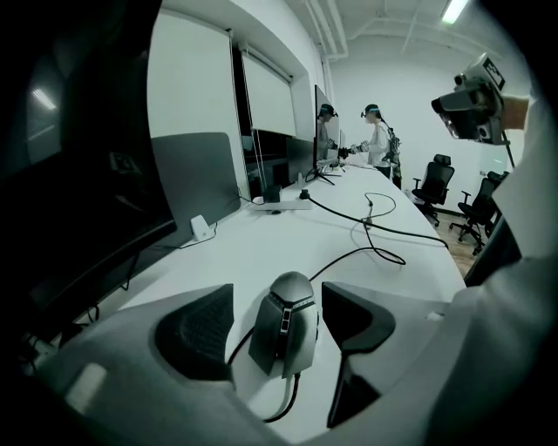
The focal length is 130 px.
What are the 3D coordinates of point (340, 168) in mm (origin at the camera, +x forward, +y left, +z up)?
(1212, -630, 522)

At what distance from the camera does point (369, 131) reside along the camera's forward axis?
1.776 meters

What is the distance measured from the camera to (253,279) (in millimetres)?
202

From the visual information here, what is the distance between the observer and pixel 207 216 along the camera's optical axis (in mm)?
334

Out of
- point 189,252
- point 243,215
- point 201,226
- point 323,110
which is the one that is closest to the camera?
point 189,252

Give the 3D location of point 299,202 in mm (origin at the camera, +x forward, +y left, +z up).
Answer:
(415, -68, 56)

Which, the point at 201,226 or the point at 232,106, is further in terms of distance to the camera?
the point at 232,106

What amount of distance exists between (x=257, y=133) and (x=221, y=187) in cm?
65.3

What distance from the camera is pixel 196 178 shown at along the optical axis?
0.282 m

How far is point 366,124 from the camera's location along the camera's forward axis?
1.746 meters

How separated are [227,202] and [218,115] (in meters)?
0.450

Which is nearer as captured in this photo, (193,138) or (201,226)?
(193,138)

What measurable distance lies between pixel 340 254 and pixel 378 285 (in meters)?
0.086

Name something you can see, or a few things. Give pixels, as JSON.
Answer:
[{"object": "computer mouse", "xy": [287, 323]}]

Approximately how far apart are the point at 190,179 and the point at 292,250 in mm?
283

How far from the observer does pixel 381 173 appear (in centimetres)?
100.4

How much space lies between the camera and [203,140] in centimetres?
27.0

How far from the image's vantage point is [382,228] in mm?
254
